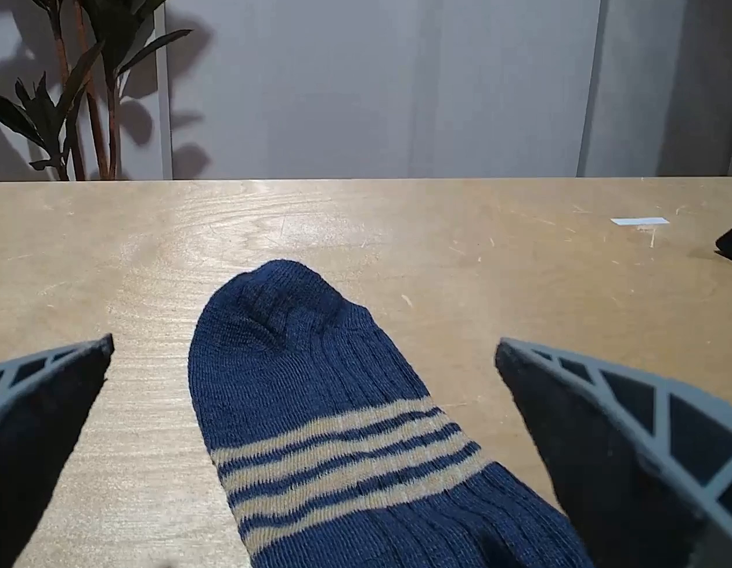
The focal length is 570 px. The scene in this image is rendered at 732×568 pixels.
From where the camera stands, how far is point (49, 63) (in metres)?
1.355

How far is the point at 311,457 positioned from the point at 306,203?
24.9cm

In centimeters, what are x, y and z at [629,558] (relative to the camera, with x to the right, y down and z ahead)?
(3.8, 4.0, 8.2)

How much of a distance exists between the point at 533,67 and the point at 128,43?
1.157 m

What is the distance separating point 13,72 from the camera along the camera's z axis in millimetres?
1349

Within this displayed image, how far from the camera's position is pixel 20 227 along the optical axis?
13.60 inches

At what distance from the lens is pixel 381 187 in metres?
0.451

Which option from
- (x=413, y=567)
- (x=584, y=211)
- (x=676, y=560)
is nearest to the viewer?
(x=676, y=560)

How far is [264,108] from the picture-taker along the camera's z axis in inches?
67.59

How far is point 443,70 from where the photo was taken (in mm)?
1583

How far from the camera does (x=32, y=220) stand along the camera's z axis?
357mm

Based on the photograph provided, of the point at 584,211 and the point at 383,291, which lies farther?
the point at 584,211

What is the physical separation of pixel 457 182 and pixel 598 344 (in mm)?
233

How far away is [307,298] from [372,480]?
89 millimetres

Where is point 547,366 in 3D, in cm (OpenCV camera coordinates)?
(3.2, 1.5, 10.1)

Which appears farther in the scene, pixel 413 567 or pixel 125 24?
pixel 125 24

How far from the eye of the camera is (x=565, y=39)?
1.607 meters

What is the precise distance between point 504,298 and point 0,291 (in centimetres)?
26.3

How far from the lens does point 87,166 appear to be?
1451 millimetres

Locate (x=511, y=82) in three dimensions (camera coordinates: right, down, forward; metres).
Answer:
(0.443, -0.587, 1.638)

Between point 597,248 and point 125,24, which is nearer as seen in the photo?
point 597,248

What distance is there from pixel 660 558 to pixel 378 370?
162mm

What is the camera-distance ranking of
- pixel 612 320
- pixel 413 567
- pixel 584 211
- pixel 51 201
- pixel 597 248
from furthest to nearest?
pixel 584 211
pixel 51 201
pixel 597 248
pixel 612 320
pixel 413 567
